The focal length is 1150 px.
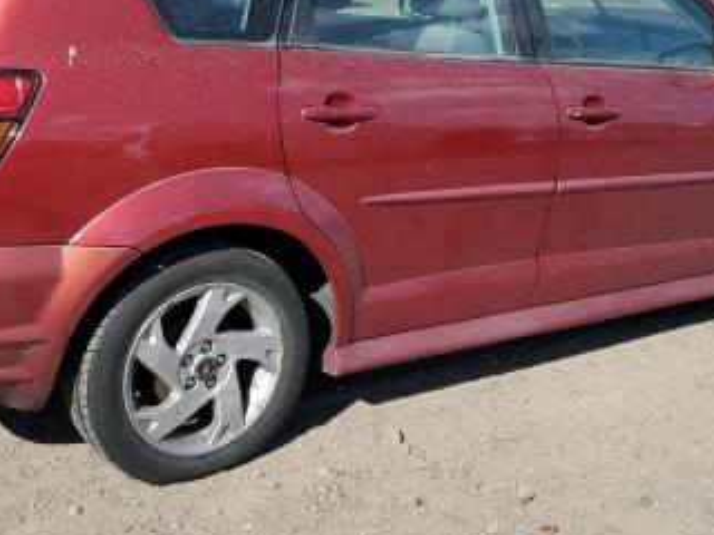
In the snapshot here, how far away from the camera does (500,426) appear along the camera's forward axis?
3.90 m

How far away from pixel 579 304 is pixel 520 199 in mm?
565

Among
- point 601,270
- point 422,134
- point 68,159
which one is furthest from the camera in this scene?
point 601,270

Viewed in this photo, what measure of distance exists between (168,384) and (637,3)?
220 centimetres

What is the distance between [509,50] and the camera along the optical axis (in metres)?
3.73

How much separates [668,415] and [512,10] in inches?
59.6

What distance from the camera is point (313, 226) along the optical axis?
10.9 ft

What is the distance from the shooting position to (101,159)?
2.96m

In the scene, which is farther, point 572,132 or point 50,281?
point 572,132

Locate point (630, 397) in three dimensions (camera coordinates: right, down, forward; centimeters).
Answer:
(98, 47, 417)

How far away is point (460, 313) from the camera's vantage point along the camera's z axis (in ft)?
12.5

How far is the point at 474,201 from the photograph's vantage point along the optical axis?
366 cm

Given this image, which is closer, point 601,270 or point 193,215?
point 193,215

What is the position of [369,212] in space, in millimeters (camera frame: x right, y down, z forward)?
(37, -166, 3451)

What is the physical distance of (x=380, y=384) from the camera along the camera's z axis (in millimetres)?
4206

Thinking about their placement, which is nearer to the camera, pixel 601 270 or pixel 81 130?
pixel 81 130

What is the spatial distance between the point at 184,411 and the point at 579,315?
5.05 feet

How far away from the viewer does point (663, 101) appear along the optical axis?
4.09 m

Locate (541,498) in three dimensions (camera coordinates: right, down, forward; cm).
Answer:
(55, 69, 348)

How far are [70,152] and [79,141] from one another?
4 centimetres

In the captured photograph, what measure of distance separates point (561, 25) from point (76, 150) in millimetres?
1779

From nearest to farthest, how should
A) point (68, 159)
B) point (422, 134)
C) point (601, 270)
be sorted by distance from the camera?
point (68, 159), point (422, 134), point (601, 270)

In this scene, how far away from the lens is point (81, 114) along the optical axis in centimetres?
292
